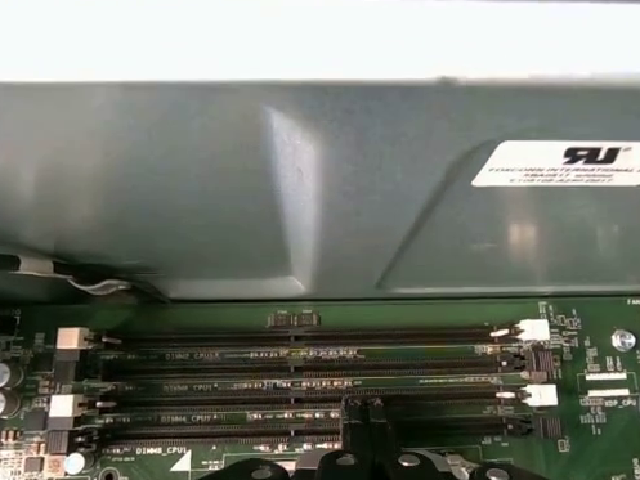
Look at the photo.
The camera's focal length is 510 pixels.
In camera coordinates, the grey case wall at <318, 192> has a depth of nine centimetres.
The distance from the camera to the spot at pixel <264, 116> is seven centimetres.
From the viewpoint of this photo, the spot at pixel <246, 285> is seventeen centimetres away.
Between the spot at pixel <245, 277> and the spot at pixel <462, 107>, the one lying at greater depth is the spot at pixel <245, 277>.
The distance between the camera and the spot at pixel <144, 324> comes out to eighteen centimetres.
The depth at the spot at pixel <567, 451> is seventeen centimetres.
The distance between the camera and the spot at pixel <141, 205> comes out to ten centimetres.
